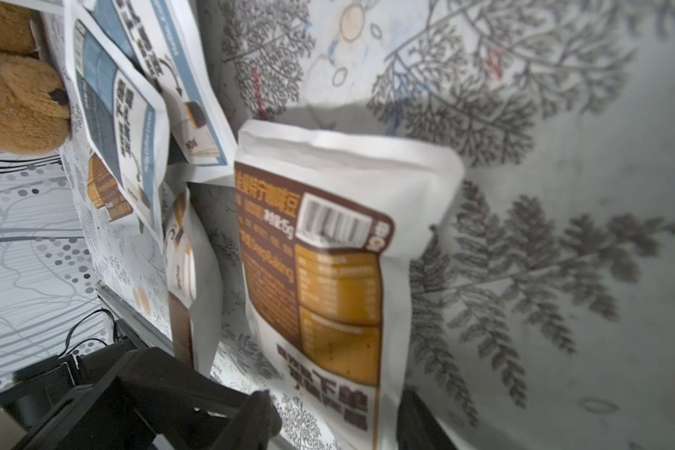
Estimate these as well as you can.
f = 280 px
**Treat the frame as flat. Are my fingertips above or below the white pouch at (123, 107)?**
below

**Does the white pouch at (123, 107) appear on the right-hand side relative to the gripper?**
no

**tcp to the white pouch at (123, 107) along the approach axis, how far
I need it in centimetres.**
9.9

